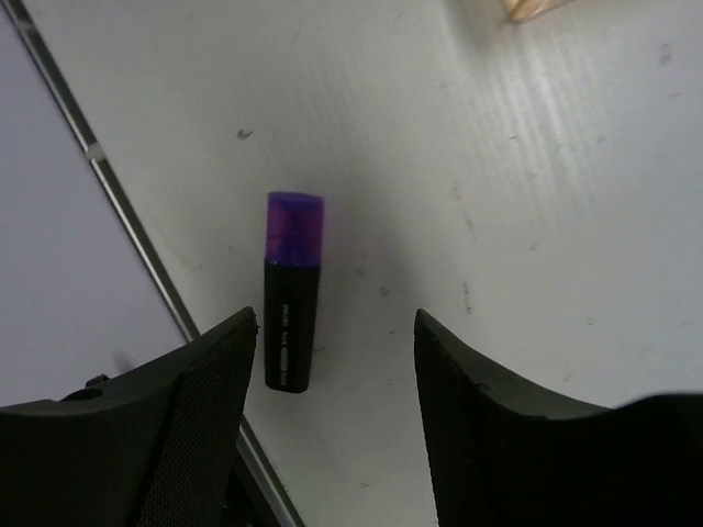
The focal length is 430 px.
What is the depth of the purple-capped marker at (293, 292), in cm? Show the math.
Real span ≈ 2.5 cm
Opposite edges: (265, 291), (317, 293)
Span in pixels = √((317 - 265)² + (293 - 291)²) = 52 px
Distance from the camera = focal length · real span / span in pixels = 430 · 2.5 / 52 = 20.7 cm
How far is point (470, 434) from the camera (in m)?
0.076
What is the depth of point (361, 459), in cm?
24.9
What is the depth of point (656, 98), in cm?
17.1
